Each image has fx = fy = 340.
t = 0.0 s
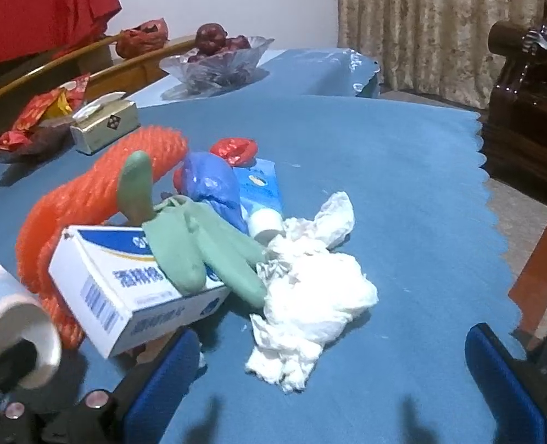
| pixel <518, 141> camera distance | 96 cm |
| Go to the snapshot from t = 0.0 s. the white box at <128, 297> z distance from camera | 13 cm |
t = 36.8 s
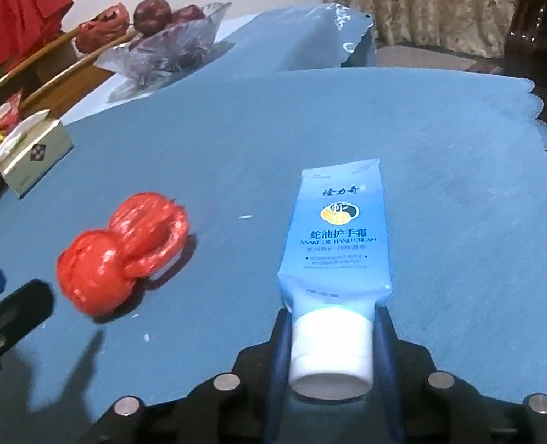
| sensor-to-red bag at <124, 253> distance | 17 cm |
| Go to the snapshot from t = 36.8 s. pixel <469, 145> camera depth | 20 cm |
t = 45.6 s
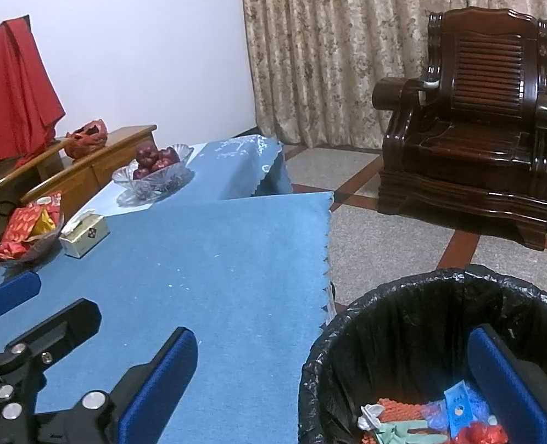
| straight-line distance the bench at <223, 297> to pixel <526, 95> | 172 cm |
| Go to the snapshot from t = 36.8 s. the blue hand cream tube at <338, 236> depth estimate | 15 cm |
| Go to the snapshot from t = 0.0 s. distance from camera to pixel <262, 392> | 17 cm |
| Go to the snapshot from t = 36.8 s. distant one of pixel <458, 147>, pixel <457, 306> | pixel <458, 147> |
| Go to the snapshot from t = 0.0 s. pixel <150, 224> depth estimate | 18 cm |
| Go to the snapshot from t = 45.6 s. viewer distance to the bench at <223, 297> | 52 cm |
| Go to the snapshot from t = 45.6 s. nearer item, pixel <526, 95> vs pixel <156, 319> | pixel <156, 319> |
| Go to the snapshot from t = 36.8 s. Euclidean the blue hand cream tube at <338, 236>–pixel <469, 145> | 13 cm |
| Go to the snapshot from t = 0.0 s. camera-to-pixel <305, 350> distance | 17 cm |
